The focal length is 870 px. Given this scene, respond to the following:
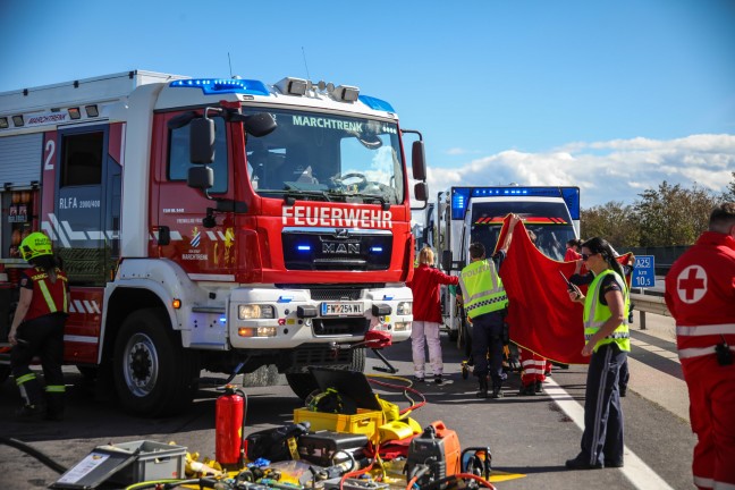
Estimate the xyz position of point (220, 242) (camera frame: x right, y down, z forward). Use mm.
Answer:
(-1504, -29, 8891)

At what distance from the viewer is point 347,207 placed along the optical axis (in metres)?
9.36

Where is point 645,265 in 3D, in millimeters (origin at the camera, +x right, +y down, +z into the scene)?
(6424, 484, 20031)

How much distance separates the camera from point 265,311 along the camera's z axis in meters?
8.67

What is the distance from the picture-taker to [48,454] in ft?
24.9

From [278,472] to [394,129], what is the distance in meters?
5.33

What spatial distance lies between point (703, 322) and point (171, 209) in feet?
18.8

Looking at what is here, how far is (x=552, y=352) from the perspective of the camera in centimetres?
1134

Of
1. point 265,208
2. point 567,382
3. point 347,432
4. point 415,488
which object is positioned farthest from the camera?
point 567,382

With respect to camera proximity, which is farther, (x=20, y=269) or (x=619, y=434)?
(x=20, y=269)

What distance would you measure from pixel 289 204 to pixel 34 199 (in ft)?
12.7

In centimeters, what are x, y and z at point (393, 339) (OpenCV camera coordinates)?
(28, 106, 970)

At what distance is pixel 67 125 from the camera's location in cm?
1052

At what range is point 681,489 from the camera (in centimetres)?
641

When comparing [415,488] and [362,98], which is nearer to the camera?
[415,488]

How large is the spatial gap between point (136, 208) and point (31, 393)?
7.47 feet

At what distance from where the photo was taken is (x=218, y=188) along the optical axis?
890 cm

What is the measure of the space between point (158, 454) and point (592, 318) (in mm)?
3647

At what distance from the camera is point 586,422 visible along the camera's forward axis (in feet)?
23.4

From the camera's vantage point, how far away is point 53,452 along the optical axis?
7668 mm

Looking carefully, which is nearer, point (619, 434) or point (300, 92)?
point (619, 434)

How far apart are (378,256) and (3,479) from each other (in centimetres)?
451

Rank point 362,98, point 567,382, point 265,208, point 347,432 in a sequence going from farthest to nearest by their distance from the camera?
point 567,382, point 362,98, point 265,208, point 347,432
